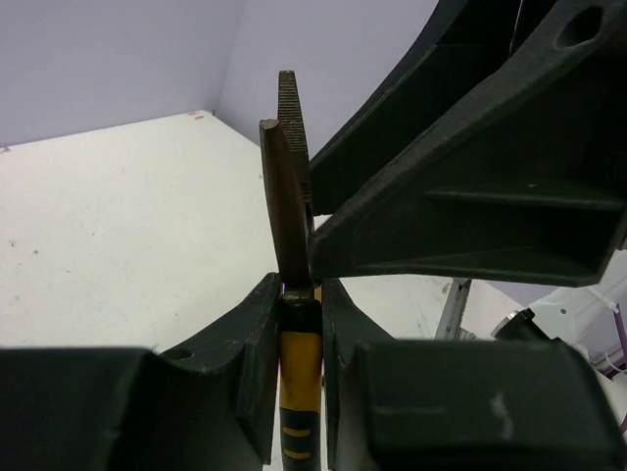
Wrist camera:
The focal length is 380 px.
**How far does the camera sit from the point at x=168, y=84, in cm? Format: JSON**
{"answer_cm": 77.6}

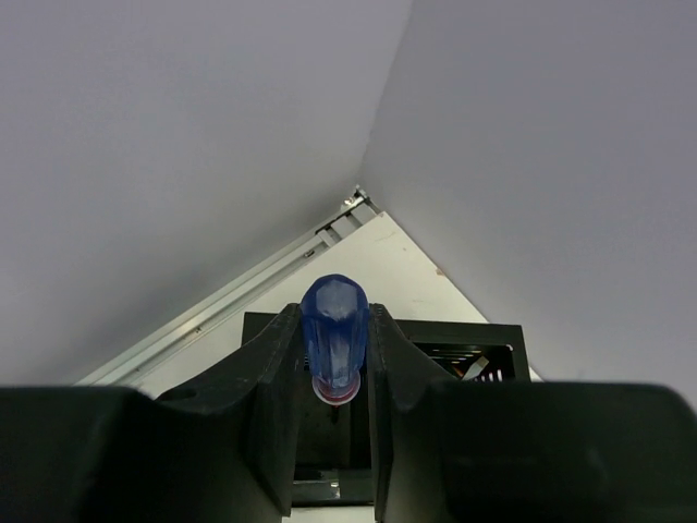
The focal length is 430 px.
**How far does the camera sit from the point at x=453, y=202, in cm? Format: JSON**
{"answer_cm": 38.4}

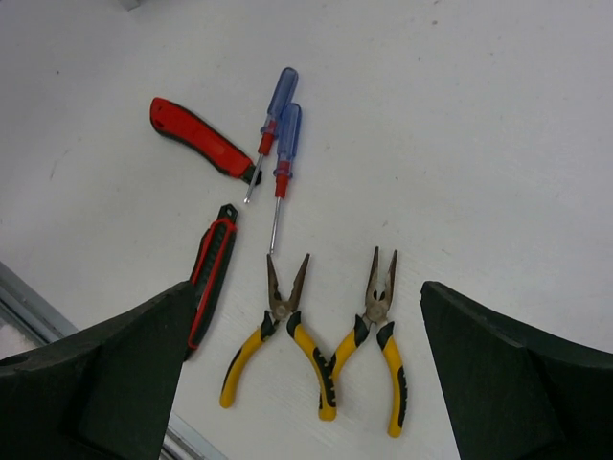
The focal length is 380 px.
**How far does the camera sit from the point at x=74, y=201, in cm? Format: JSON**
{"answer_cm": 43.7}

